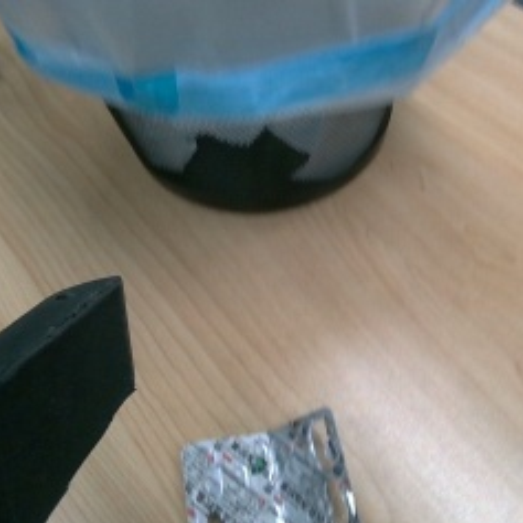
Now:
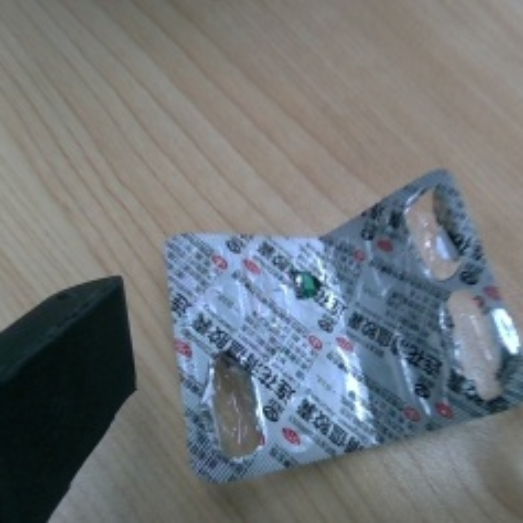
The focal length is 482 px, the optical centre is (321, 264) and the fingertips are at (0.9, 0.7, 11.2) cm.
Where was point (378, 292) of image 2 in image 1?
[296, 471]
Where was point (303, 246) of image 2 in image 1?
[257, 439]
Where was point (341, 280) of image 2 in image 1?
[277, 461]
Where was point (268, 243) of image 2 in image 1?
[236, 441]
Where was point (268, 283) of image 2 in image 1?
[235, 466]
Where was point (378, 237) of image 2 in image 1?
[296, 439]
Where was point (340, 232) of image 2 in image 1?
[278, 431]
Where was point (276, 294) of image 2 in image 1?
[240, 473]
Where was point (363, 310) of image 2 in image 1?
[288, 480]
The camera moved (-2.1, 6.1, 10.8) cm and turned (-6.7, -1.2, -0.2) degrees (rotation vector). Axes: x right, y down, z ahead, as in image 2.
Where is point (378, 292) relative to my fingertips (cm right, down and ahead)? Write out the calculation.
Same point in image 1: (296, 471)
Lens distortion: small
Corrected for the turn = (296, 471) rotated by (6.7, 1.2, 0.2) degrees = (306, 407)
Shift in y = 407 − 292 = 115 px
Pixels from centre = 407 − 264 = 143 px
Depth = (focal length × move down − pixels from centre × move ahead) ÷ shift = (482 × 6.1 − 143 × 10.8) ÷ 115 = (2940.2 − 1544.4) ÷ 115 = 1395.8 ÷ 115 = 12.1 cm
Right of the camera = (x − centre x) × depth ÷ focal length = (378 − 321) × 12.1 ÷ 482 = 1.4 cm
Down from the camera = (y − centre y) × depth ÷ focal length = (292 − 264) × 12.1 ÷ 482 = 0.7 cm
From the fingertips = (right, down, depth) − fingertips = (1.4, 0.7, 12.1) − (0.9, 0.7, 11.2) = (0.5, 0.0, 0.9) cm
Between the fingers? maybe
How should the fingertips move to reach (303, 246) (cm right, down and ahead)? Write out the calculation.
Same point in image 1: (257, 439)
Lens distortion: small
Corrected for the turn = (257, 439) rotated by (6.7, 1.2, 0.2) degrees = (269, 377)
Shift in y = 377 − 246 = 131 px
Pixels from centre = 377 − 264 = 113 px
Depth = (focal length × move down − pixels from centre × move ahead) ÷ shift = (482 × 6.1 − 113 × 10.8) ÷ 131 = (2940.2 − 1220.4) ÷ 131 = 1719.8 ÷ 131 = 13.1 cm
Right of the camera = (x − centre x) × depth ÷ focal length = (303 − 321) × 13.1 ÷ 482 = -0.5 cm
Down from the camera = (y − centre y) × depth ÷ focal length = (246 − 264) × 13.1 ÷ 482 = -0.5 cm
From the fingertips = (right, down, depth) − fingertips = (-0.5, -0.5, 13.1) − (0.9, 0.7, 11.2) = (-1.4, -1.2, 1.9) cm
Between the fingers? no
